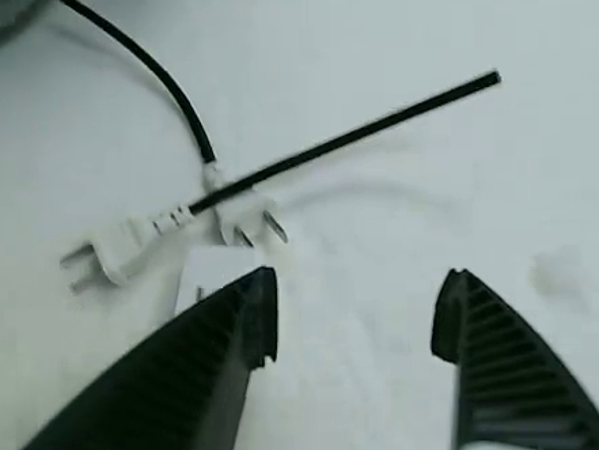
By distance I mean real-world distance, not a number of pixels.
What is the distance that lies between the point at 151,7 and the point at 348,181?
146 millimetres

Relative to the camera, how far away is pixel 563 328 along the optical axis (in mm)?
215

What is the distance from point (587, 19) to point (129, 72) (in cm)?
21.3

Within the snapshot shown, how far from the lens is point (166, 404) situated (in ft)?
0.31

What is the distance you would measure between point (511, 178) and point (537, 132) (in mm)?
26

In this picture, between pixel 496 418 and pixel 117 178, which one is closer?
pixel 496 418

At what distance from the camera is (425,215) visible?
0.785 ft

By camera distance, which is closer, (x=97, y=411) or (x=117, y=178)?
(x=97, y=411)

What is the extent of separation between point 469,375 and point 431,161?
0.527 ft

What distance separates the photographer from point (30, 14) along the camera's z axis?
314 mm

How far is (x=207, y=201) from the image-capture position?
0.785 ft

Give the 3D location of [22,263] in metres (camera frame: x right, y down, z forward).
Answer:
(-0.109, 0.015, 0.242)

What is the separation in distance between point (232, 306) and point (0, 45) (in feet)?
0.83

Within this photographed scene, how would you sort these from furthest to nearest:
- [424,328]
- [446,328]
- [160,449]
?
[424,328] > [446,328] > [160,449]

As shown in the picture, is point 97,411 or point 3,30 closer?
point 97,411

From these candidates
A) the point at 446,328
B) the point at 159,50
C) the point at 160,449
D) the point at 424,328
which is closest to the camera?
the point at 160,449

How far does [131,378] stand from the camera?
0.323 feet

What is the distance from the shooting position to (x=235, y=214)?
23.3cm

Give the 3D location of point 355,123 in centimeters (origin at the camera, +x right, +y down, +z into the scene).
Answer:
(2.4, -4.4, 26.3)

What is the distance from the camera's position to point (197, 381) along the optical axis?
0.326ft

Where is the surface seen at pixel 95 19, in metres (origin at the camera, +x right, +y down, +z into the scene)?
(-0.098, -0.099, 0.292)

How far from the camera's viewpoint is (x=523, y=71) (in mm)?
270

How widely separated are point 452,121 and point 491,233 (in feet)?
0.18
